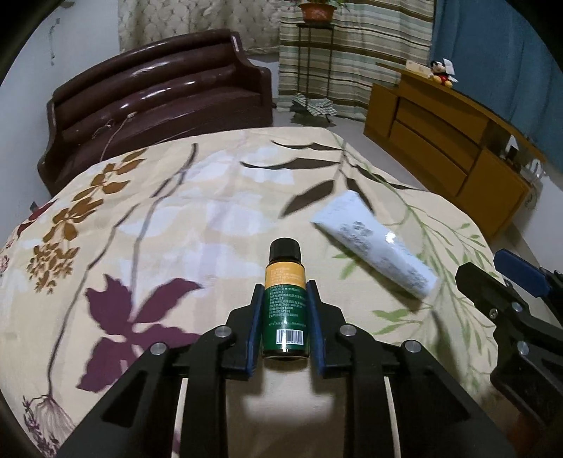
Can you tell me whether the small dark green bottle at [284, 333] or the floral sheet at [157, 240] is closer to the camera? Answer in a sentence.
The small dark green bottle is nearer.
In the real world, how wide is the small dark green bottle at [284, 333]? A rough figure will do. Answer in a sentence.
I'd say 2 centimeters.
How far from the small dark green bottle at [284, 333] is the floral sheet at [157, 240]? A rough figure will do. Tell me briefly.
~13 centimeters
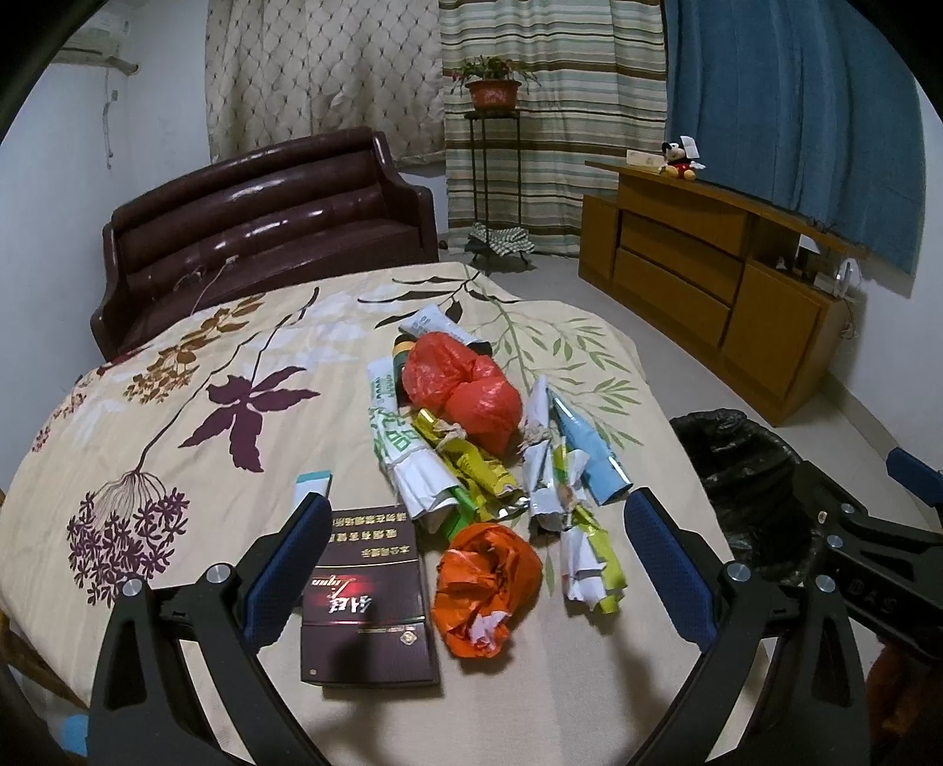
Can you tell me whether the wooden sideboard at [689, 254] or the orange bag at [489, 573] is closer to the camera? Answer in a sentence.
The orange bag is nearer.
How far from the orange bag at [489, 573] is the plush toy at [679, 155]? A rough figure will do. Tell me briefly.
~171 centimeters
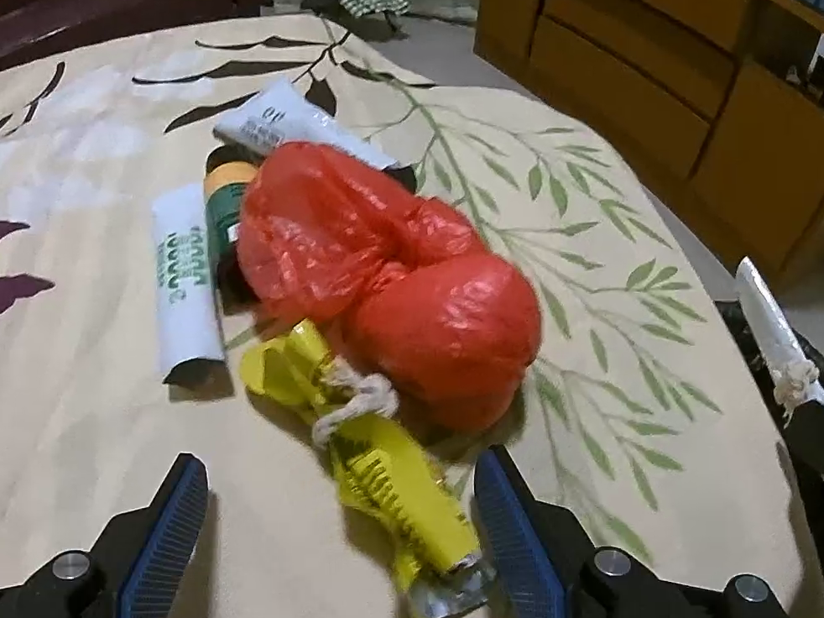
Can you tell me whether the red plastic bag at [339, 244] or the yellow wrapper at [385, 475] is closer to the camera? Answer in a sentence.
The yellow wrapper is nearer.
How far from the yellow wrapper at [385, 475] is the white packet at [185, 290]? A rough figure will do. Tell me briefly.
~8 centimeters
